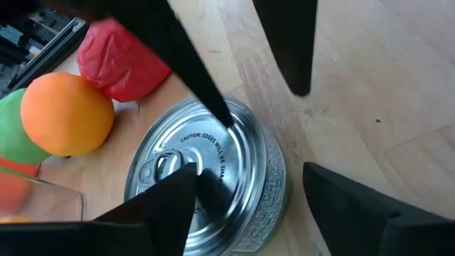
> Tell me the along-axis distance from the gripper's tips to the orange near <67, 109>. Answer in centimetres. Tell me briefly.
Around 8.1 cm to go.
> State whether the orange near <67, 109> appears left or right of the gripper. Tell me briefly.
Going by the photo, left.
> lateral/vertical alignment correction for the small round silver tin can near <236, 153>
Answer in centimetres. Tell me briefly.
Just 0.7 cm left and 1.0 cm up.
